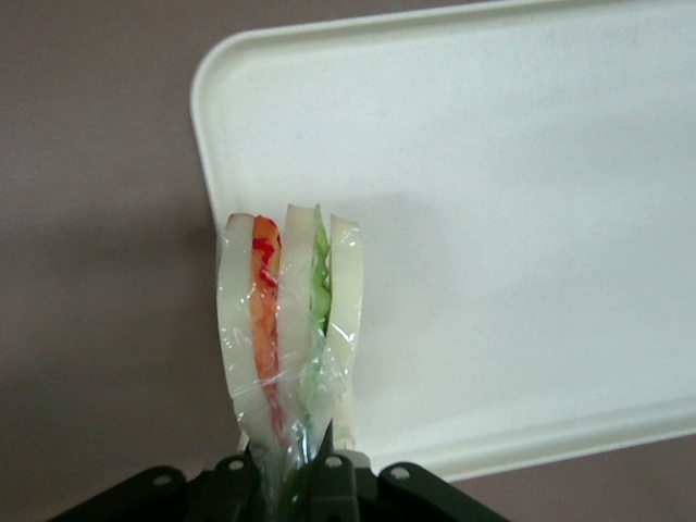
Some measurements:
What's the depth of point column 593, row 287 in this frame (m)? 0.260m
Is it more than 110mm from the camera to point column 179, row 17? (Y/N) Y
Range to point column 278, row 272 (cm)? 14.4cm
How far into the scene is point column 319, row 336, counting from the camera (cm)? 13.8cm
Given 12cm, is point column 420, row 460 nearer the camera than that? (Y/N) N
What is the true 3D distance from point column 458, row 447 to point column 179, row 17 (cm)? 28.9cm
